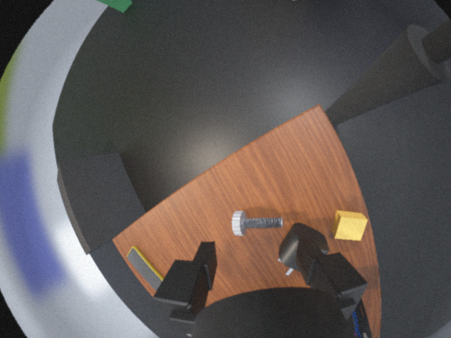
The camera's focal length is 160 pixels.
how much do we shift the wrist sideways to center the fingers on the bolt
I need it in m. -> left: 0.010 metres
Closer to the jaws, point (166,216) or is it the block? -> the block
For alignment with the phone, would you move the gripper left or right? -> left
